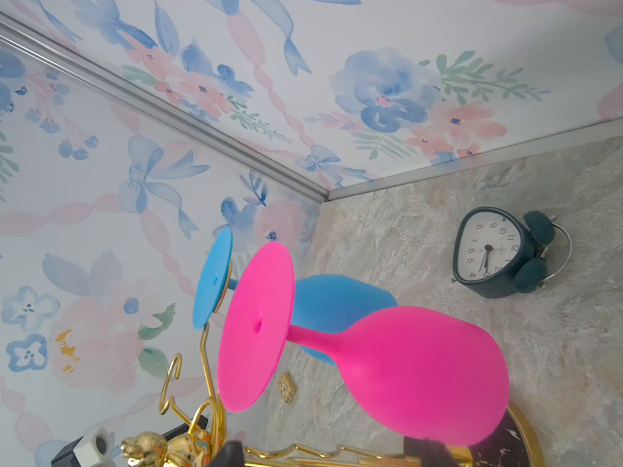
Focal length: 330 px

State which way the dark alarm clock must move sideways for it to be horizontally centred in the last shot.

left

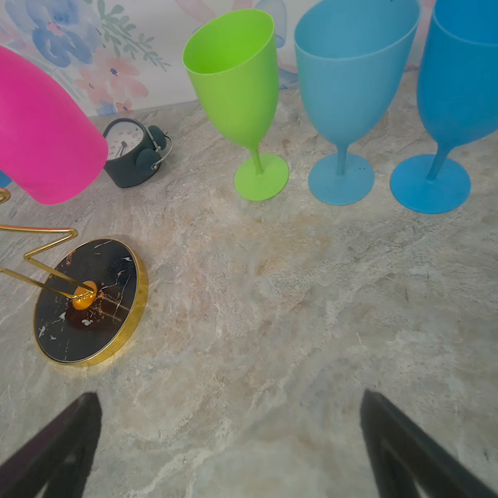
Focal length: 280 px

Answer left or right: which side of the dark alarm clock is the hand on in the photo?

right

